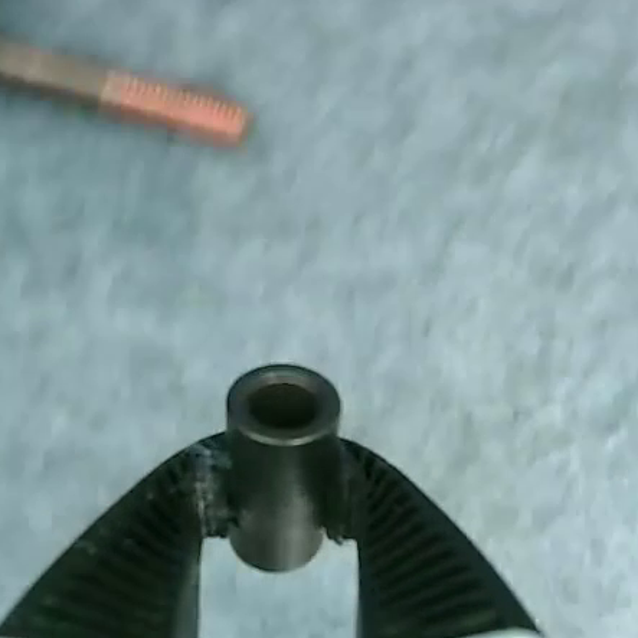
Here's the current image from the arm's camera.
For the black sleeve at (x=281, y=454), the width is 2.4 cm.
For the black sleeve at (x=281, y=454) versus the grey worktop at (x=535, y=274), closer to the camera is the black sleeve.
